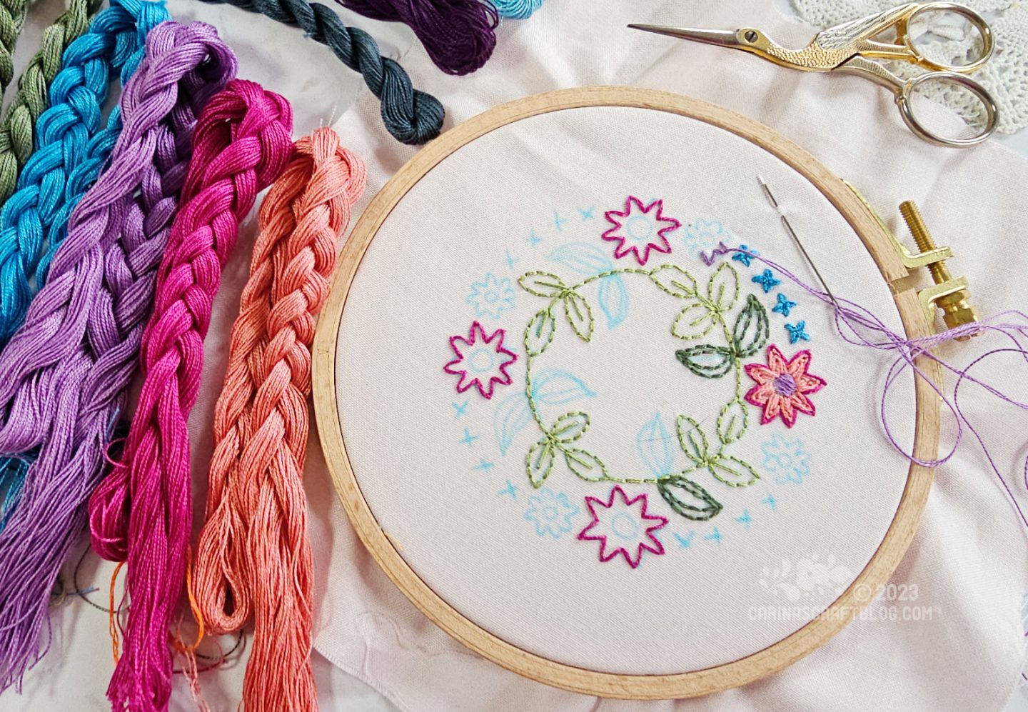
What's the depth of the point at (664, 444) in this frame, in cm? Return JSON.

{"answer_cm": 25.9}

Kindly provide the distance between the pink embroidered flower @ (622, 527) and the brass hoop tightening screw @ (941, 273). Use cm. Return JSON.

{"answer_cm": 10.0}

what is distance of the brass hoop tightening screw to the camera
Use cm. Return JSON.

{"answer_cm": 26.7}

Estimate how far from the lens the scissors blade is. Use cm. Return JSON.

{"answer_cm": 28.7}

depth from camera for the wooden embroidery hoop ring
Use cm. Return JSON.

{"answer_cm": 25.5}

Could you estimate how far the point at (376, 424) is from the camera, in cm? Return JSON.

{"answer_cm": 26.5}

